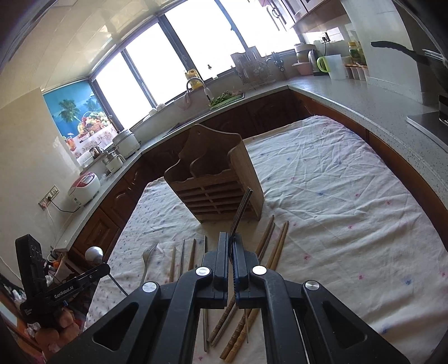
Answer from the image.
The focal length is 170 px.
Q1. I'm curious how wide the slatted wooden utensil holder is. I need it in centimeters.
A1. 17.2 centimetres

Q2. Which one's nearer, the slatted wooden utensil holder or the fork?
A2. the slatted wooden utensil holder

